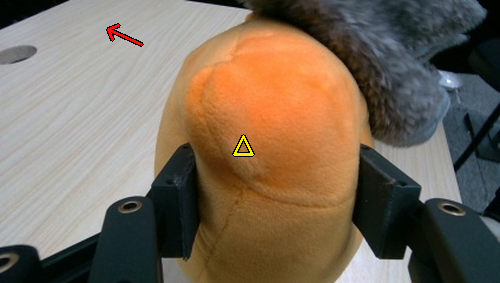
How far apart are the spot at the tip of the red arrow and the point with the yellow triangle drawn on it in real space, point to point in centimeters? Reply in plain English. From the spot at the tip of the red arrow to the point with the yellow triangle drawn on it it is 41.9 cm.
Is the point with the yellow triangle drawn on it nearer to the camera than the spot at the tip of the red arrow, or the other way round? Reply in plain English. Of the point with the yellow triangle drawn on it and the spot at the tip of the red arrow, the one nearer the lens is the point with the yellow triangle drawn on it.
